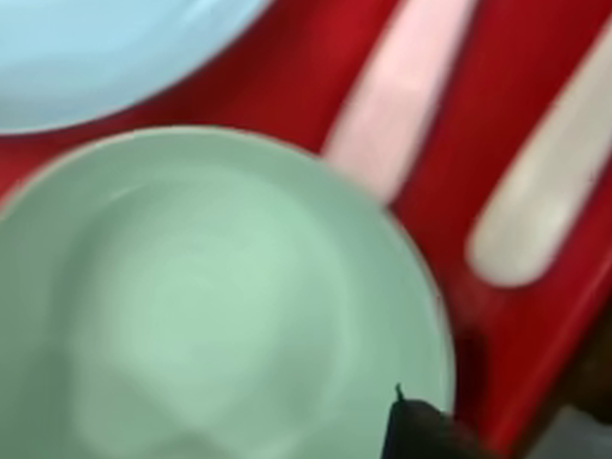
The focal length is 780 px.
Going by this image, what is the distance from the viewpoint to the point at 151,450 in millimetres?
232

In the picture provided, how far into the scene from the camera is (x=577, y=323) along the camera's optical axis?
9.14 inches

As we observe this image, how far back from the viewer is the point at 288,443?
23.0 centimetres

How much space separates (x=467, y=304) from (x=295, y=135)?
68mm

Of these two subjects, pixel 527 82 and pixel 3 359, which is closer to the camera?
pixel 3 359

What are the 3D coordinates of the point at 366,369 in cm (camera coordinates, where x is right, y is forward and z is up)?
(1.4, 21.6, -3.6)

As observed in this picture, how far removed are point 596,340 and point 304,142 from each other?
9.8 centimetres

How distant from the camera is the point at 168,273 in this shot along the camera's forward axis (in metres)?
0.226

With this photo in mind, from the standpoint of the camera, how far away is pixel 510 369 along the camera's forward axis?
237 millimetres

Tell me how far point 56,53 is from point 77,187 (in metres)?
0.046

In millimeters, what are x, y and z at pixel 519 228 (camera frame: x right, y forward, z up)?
(56, 229, 1)

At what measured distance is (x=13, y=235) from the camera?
0.182 metres

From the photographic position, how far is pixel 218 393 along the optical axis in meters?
0.234

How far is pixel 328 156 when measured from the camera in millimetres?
222

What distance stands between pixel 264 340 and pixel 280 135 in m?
0.060

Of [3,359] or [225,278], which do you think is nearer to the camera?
[3,359]

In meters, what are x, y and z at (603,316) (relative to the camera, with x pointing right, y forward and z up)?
(0.080, 0.242, -0.023)

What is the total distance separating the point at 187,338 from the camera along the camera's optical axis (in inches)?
9.07

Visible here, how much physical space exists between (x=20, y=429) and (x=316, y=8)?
0.142m

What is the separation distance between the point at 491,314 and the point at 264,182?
0.077 m
